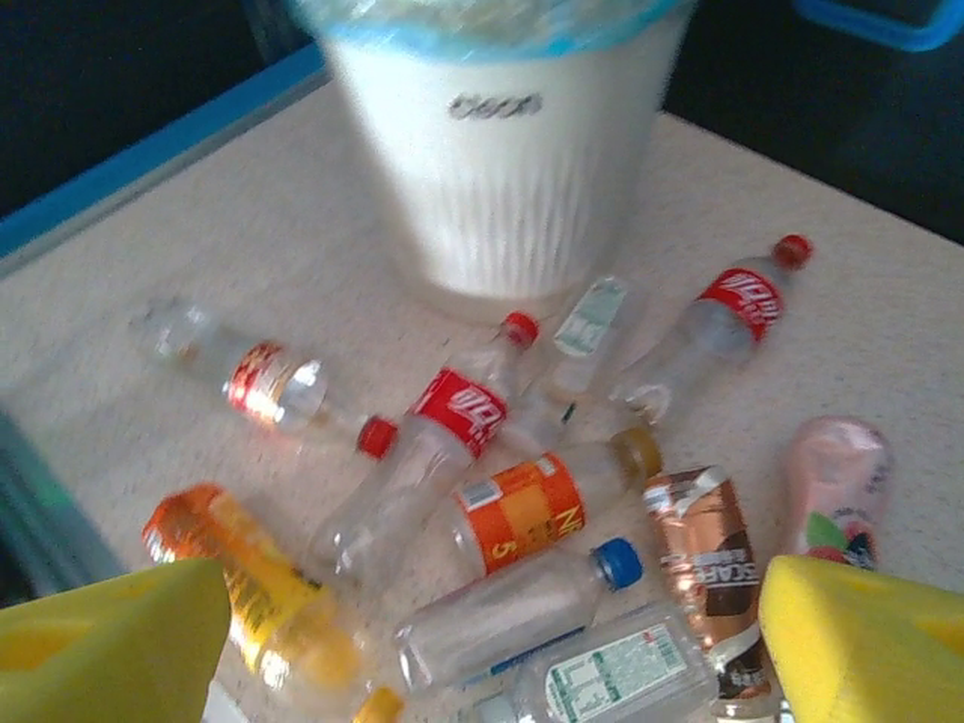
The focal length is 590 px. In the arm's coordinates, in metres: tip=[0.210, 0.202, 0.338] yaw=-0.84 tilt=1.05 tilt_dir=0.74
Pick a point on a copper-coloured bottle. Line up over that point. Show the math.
Copper-coloured bottle: at (701, 550)
Spot straight below the gripper: (502, 714)
Error right in the image ≈ 0.125 m
Error up in the image ≈ 0.085 m
Image right, in the arm's axes = (cos(yaw), sin(yaw)) = (cos(-0.84), sin(-0.84)) = (0.667, -0.745)
Image up, in the arm's axes = (-sin(yaw), cos(yaw)) = (0.745, 0.667)
Move = error right × image right + error up × image up = 0.125 × (0.667, -0.745) + 0.085 × (0.745, 0.667) = (0.147, -0.036) m
Target = tip + move = (0.210, 0.202) + (0.147, -0.036) = (0.357, 0.166) m
Length of the move = √(0.147² + (-0.036)²) = 0.151 m
Already lined up (within 0.02 m)? 0.151 ≥ 0.02, so no
